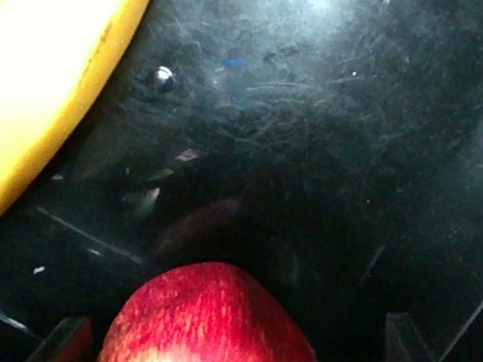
Sliding the camera sideways to get the banana out of the shot quickest, which way should it move, left or right? Return JSON. Answer: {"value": "right"}
If a grasp were aimed at the exact centre of this view, on which side of the gripper would the banana be, left or right? Return JSON. Answer: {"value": "left"}
In a NumPy image array indexed as img[row, col] with row 0 at the top, is the row index of the banana smaller than that of the apple? Return JSON. Answer: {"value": "yes"}
